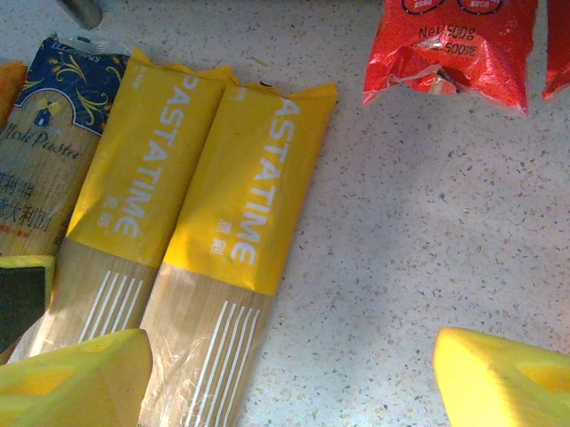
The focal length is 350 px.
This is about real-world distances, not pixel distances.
How far would I have to move to get from the spot at pixel (x=366, y=282) to the spot at pixel (x=278, y=198) in a straight line?
Roughly 8.3 cm in a straight line.
Where along the depth axis is the spot at pixel (x=162, y=54), counting from the camera?
29.6 cm or so.
Depth estimate for the spot at pixel (x=334, y=58), please.
Its depth is about 27.3 cm.
Measured from the camera, is the spot at pixel (x=366, y=282) farther than the spot at pixel (x=339, y=43)? Return a boolean.
false
Does the spot at pixel (x=545, y=322) sit beyond the 54 cm mark from the camera? Return a boolean.
false
